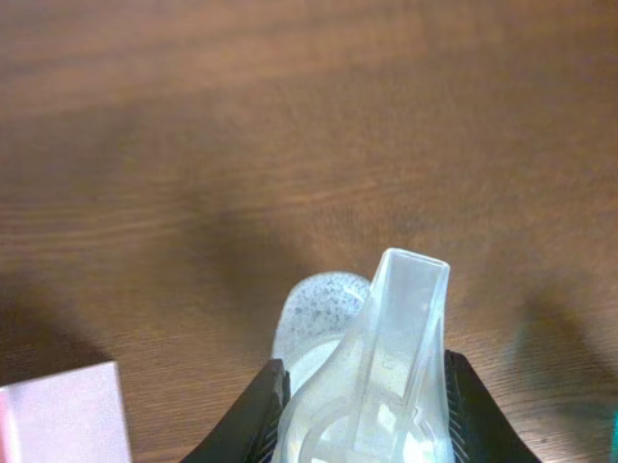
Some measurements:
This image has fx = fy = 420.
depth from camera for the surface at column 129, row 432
267mm

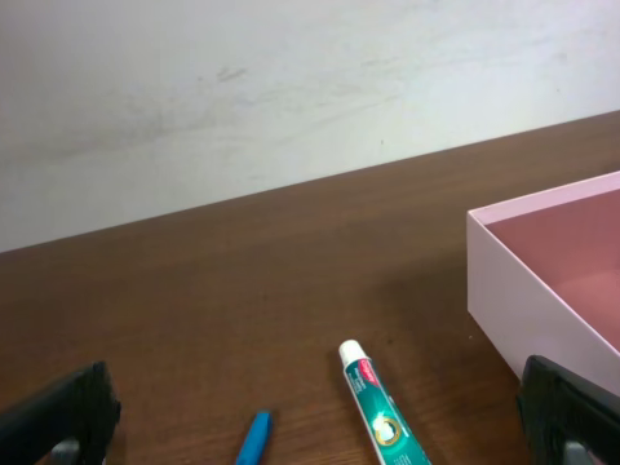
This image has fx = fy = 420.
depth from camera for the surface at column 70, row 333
415mm

